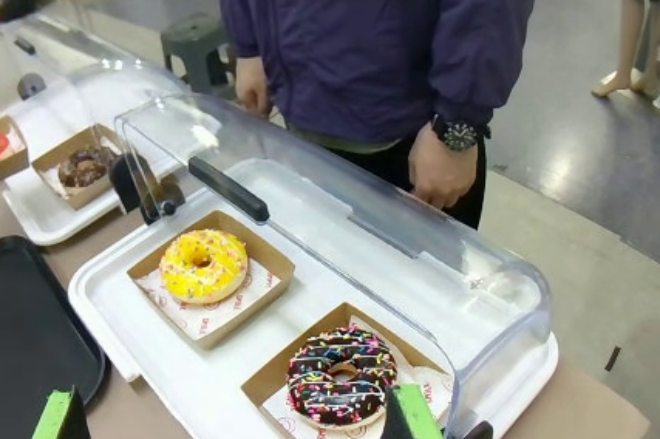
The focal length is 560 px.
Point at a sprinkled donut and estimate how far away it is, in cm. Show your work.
Location: (354, 351)
Endpoints: (288, 377), (396, 377)
Apparent size = 396 - 288 = 108 px
True size ~ 9.1 cm
Distance from the camera = focal length * true size / apparent size = 560 * 9.1 / 108 = 47.2 cm
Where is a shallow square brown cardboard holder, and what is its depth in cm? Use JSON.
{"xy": [261, 251], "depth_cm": 60.5}
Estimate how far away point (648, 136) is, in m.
1.867
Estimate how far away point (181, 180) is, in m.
0.731
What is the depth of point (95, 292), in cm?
62.1
